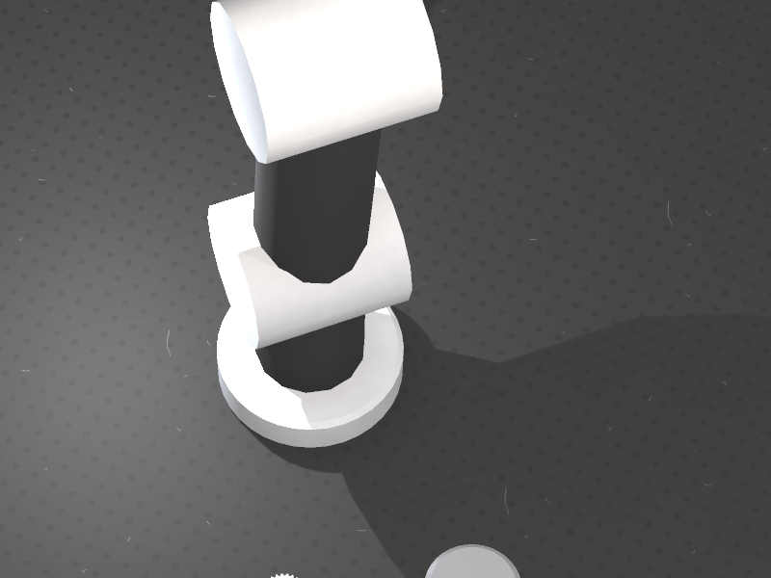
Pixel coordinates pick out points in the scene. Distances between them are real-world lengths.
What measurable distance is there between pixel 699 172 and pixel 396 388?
312 millimetres

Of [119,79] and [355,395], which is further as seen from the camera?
[119,79]

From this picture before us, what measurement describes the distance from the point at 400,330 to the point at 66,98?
34.8cm

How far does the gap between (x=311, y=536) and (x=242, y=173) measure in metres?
0.318

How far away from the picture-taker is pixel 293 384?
2204 mm

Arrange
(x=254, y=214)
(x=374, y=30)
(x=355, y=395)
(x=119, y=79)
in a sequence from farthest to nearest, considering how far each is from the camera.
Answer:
(x=119, y=79) → (x=355, y=395) → (x=254, y=214) → (x=374, y=30)

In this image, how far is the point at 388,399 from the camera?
7.298 ft

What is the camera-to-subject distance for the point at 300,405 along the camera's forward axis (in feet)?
7.228

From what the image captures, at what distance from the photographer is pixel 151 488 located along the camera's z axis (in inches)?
86.80

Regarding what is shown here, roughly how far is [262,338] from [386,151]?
0.320m

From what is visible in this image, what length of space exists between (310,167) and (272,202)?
8.1 centimetres

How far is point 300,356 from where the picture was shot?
85.28 inches

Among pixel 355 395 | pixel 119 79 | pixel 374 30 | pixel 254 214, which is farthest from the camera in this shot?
pixel 119 79

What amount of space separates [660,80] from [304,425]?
434 millimetres

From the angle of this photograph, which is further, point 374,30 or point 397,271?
point 397,271

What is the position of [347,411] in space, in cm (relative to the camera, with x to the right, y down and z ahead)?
(-2.8, 8.9, 220.1)

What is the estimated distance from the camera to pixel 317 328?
2.112 m

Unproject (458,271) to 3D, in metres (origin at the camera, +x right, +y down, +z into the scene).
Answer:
(0.055, -0.014, 2.306)

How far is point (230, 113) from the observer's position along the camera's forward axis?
2.379 m

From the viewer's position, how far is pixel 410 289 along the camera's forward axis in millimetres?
2107

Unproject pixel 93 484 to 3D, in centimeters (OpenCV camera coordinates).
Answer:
(-21.2, 14.2, 220.6)

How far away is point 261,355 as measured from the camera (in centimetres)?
220.6
